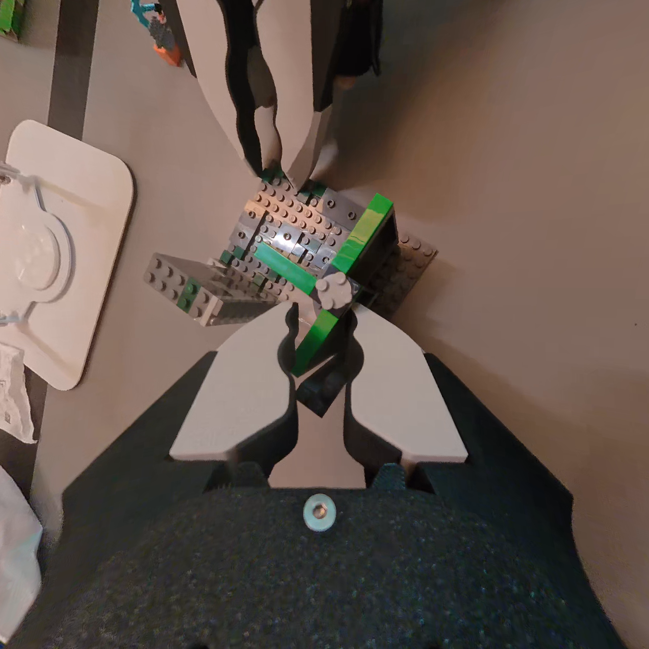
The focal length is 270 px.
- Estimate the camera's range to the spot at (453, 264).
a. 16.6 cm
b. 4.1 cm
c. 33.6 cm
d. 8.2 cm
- a.
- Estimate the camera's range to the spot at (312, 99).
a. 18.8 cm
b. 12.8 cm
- b.
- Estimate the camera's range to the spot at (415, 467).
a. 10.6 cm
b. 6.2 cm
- b.
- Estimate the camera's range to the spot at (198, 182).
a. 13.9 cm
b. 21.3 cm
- b.
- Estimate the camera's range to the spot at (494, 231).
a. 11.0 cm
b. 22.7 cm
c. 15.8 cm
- c.
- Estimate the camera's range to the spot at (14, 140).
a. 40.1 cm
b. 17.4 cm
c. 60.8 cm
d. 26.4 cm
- d.
